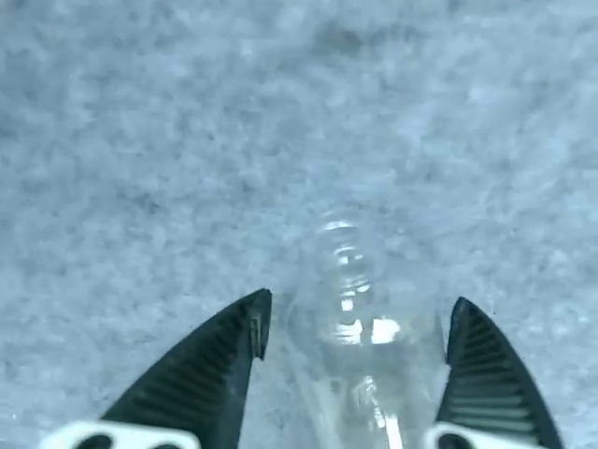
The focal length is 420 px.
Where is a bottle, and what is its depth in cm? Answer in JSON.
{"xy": [366, 351], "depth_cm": 13.7}
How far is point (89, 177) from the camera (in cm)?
11.9
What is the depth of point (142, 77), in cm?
10.7
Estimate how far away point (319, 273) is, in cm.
12.9
